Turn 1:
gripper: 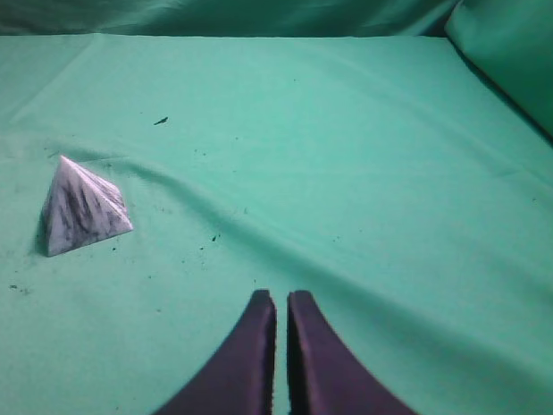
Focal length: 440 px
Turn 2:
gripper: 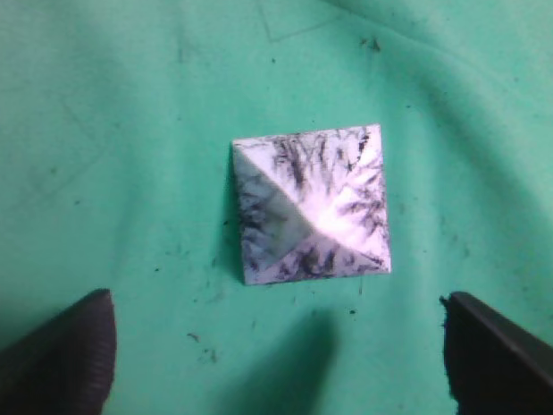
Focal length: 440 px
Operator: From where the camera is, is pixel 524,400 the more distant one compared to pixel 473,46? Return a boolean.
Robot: False
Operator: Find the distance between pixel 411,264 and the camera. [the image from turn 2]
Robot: 193 mm
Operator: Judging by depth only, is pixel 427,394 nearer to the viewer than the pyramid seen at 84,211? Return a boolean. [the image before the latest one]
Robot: True
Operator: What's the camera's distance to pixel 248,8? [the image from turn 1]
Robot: 664 mm
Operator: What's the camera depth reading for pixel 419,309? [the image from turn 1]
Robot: 270 mm
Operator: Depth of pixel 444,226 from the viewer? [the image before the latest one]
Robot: 329 mm
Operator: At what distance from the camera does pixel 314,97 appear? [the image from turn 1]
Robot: 499 mm
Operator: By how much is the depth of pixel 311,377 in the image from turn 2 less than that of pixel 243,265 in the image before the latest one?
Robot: 105 mm
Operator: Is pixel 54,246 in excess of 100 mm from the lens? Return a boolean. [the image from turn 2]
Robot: True
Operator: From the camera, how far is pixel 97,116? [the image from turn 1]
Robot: 470 mm
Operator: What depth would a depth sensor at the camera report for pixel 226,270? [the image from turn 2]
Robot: 194 mm
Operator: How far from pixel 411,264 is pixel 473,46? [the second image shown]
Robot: 100 mm
